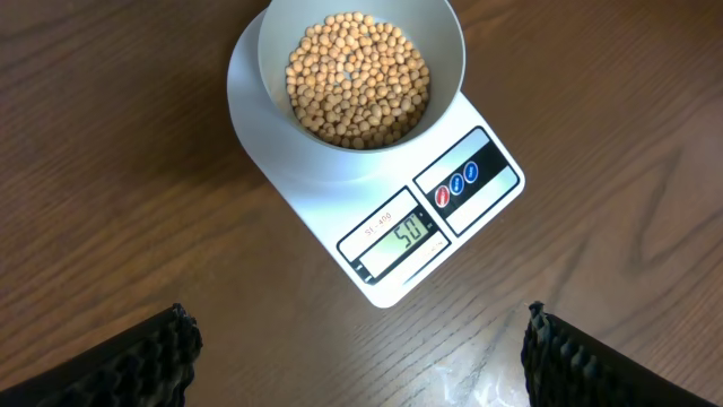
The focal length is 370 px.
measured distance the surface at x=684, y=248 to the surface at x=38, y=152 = 51.4 cm
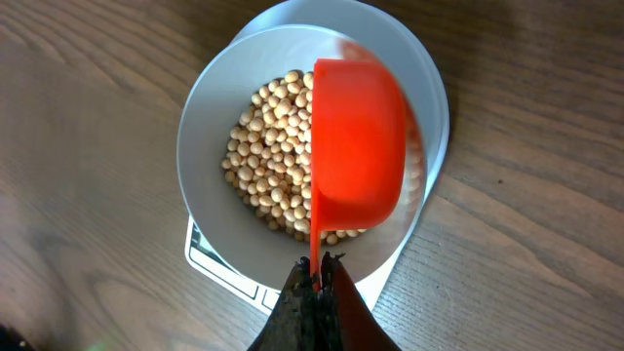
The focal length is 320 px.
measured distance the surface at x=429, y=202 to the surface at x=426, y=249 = 3.1 cm
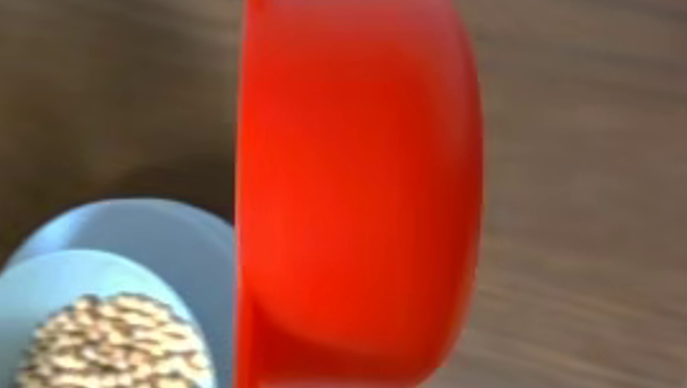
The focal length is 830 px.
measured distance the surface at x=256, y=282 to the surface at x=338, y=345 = 1.3 cm
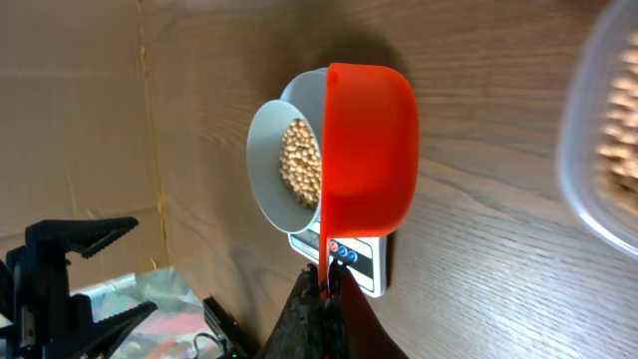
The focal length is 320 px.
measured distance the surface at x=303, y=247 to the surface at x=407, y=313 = 14.4 cm
